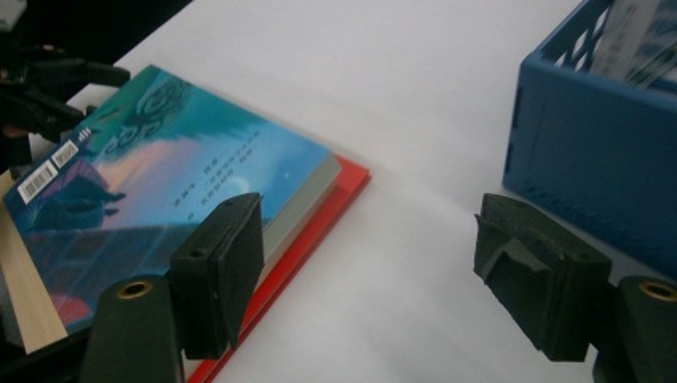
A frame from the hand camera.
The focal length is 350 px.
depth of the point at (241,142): 22.2 cm
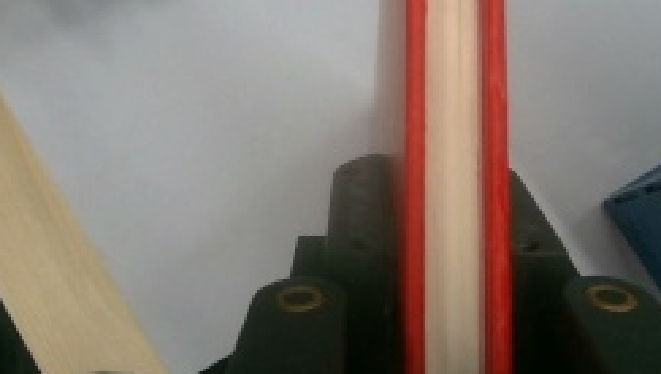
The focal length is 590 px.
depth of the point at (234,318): 30.8 cm
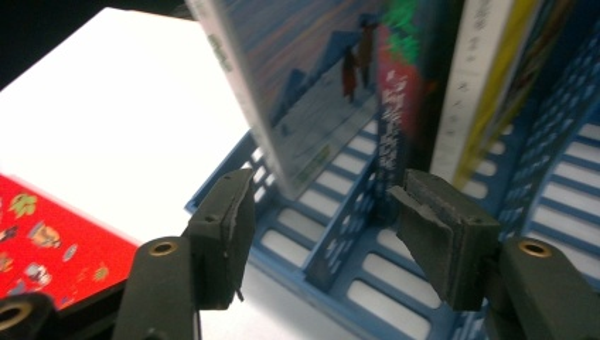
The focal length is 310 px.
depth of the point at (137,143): 35.1 cm
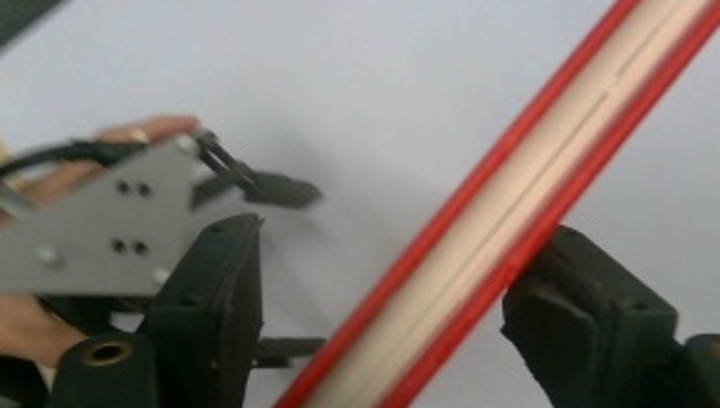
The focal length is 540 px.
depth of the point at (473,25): 34.4 cm
